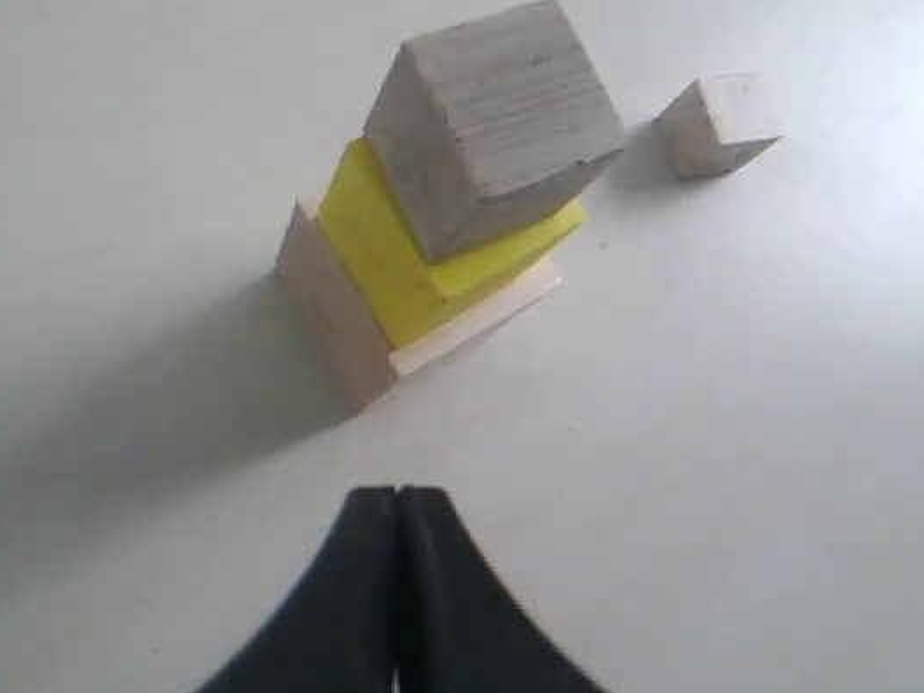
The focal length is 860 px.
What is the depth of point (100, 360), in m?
0.369
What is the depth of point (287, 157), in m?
0.416
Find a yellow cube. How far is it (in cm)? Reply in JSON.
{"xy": [413, 295], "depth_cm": 28.2}
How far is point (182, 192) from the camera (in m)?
0.399
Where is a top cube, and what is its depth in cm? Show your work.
Position in the image: (491, 126)
Opposite edges: (387, 172), (595, 73)
Size in the image = sqrt((595 - 387)^2 + (172 - 73)^2) = 230 px
Real size ≈ 6.6 cm
Distance = focal length * real size / size in the image = 860 * 6.6 / 230 = 24.7 cm
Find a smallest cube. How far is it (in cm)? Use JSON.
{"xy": [717, 126], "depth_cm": 43.1}
